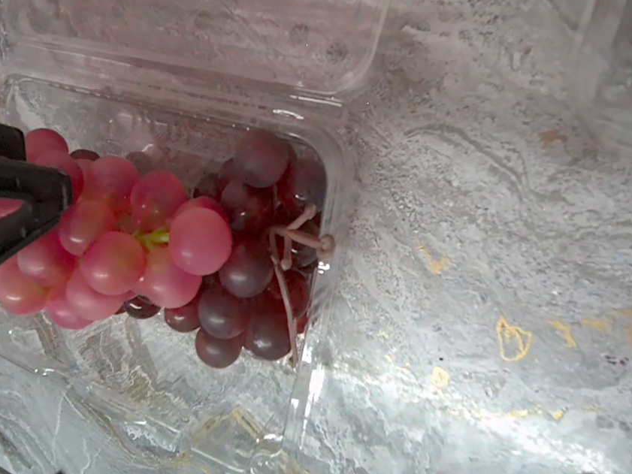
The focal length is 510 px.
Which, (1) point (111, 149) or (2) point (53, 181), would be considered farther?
(1) point (111, 149)

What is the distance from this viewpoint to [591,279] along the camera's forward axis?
0.191 m

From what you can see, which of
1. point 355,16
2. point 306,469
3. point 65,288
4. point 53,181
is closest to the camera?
point 53,181

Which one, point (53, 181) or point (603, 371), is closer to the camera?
point (53, 181)

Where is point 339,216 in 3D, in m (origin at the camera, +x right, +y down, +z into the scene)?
(0.010, -0.009, 0.225)

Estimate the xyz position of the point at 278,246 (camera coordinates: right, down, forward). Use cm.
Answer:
(-1.3, 0.3, 17.4)

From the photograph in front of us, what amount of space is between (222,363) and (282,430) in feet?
0.239

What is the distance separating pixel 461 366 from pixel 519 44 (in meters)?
0.121

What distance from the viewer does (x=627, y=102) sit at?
0.585ft

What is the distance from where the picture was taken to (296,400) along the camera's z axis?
0.811 feet

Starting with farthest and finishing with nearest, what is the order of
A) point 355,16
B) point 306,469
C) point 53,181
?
point 306,469
point 355,16
point 53,181

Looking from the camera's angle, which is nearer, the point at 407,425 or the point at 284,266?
the point at 284,266

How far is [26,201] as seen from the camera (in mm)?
162

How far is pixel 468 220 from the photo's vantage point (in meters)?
0.205

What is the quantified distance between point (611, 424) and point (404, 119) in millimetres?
135

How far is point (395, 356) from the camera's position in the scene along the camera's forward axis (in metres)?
0.225

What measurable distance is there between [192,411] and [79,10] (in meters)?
0.208

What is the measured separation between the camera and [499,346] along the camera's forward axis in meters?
0.207

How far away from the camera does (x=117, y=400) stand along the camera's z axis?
29.3 centimetres

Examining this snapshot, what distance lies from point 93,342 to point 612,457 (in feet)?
0.858

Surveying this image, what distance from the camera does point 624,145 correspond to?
181 mm

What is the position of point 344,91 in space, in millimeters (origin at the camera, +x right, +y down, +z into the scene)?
(12, -59, 216)

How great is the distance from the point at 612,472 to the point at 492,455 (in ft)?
0.141
